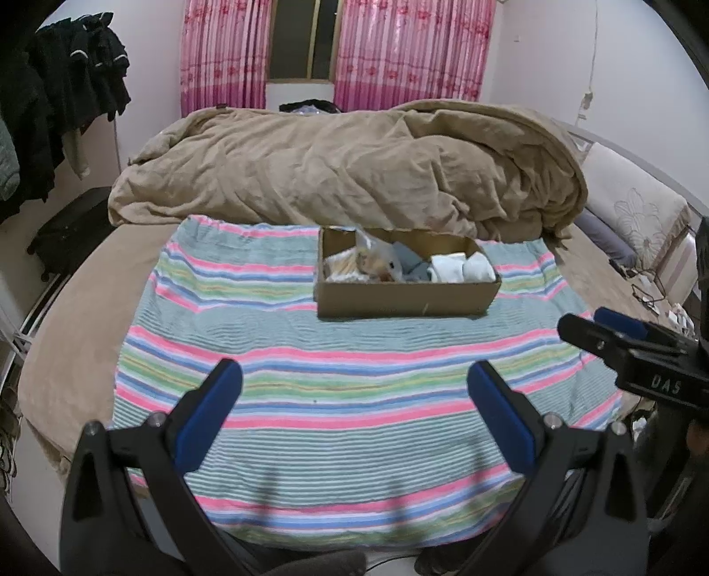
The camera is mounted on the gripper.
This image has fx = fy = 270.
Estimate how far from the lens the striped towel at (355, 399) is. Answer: 10.3 in
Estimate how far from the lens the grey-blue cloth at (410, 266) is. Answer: 15.5 in
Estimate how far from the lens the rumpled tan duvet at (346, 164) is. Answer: 20.5 in
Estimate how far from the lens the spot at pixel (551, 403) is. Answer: 10.7 in
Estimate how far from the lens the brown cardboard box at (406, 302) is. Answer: 13.7 in
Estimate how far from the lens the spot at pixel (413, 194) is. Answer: 19.7 in
